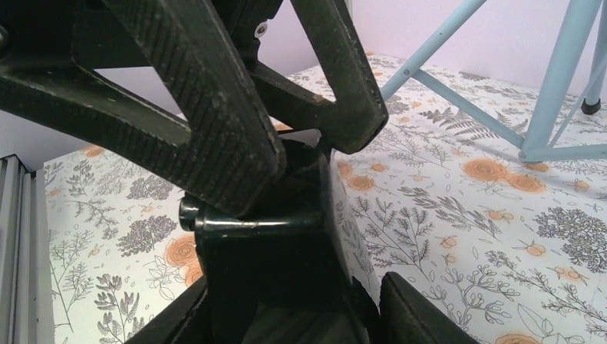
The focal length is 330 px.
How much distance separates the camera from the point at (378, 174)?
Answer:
39.5 cm
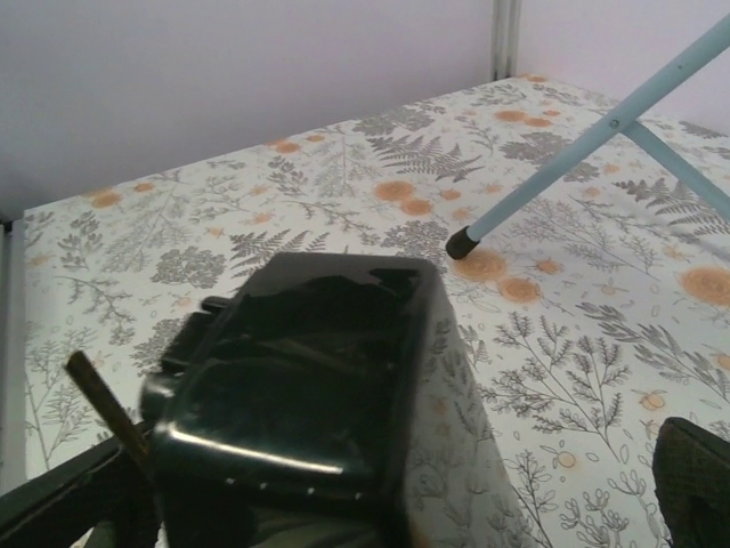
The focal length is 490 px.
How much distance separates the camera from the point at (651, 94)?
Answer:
25.7 cm
